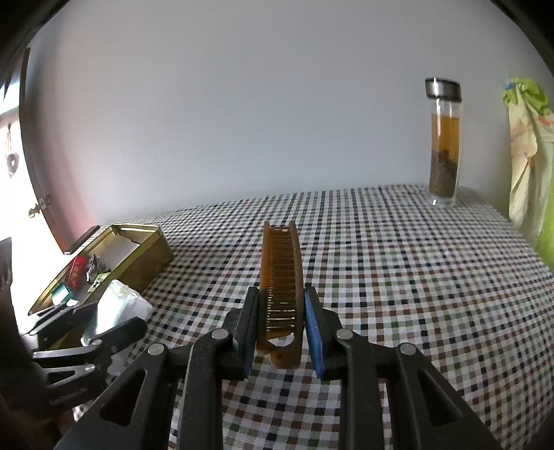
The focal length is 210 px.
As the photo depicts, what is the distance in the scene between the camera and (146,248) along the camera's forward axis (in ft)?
0.779

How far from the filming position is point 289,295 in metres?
0.112

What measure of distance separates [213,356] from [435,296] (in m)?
0.188

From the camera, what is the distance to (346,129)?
322 mm

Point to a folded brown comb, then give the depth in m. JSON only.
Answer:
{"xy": [280, 276], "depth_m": 0.121}

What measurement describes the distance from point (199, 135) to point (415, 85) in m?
0.417

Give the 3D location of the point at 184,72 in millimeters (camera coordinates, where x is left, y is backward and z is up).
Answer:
(180, -283, 314)

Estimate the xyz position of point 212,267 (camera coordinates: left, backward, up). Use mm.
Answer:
(81, -250, -36)

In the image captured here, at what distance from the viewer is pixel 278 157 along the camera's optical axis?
37.1 centimetres

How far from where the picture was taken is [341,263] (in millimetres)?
217

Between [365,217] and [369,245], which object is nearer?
[369,245]

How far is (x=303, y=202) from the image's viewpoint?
14.11 inches

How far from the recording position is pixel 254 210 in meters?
0.365

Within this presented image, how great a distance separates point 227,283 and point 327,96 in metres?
0.325

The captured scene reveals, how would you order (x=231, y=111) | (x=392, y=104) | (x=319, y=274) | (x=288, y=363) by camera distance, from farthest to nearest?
(x=231, y=111) → (x=392, y=104) → (x=319, y=274) → (x=288, y=363)

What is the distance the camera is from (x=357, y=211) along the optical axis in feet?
0.991

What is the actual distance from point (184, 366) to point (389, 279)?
18.7 centimetres

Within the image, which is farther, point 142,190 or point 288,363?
point 142,190
